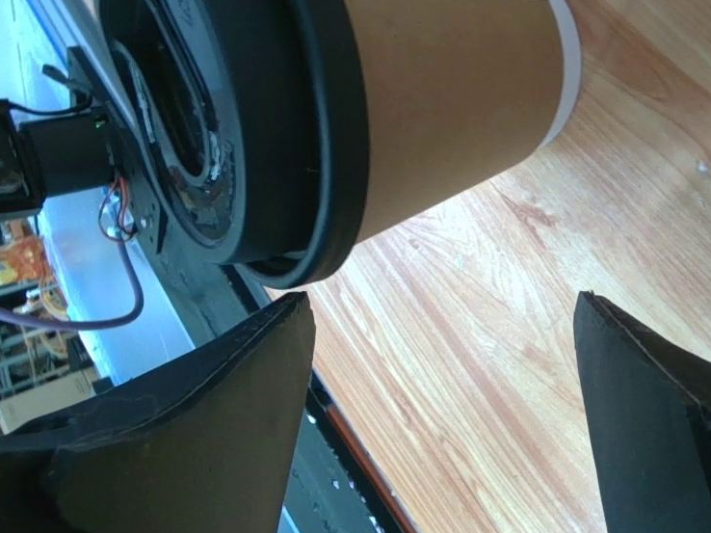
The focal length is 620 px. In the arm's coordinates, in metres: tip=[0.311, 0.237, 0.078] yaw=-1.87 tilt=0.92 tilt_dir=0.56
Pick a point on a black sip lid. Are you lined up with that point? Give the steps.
Black sip lid: pixel (223, 13)
Where the gripper would land if lowered straight down: (594, 238)
Gap right in the image ≈ -0.016 m
Gap up in the image ≈ 0.067 m
Image right, in the arm's axes = (cos(yaw), sin(yaw)) = (cos(-1.87), sin(-1.87)) = (-0.295, -0.956)
Image up, in the arm's axes = (-sin(yaw), cos(yaw)) = (0.956, -0.295)
Move = gap right · image right + gap up · image up = -0.016 · (-0.295, -0.956) + 0.067 · (0.956, -0.295) = (0.069, -0.004) m
New position = tip + move = (0.311, 0.237) + (0.069, -0.004) = (0.380, 0.233) m
Length of the move = √(0.069² + (-0.004)²) = 0.069 m
Lined up (within 0.02 m)? 0.069 ≥ 0.02, so no
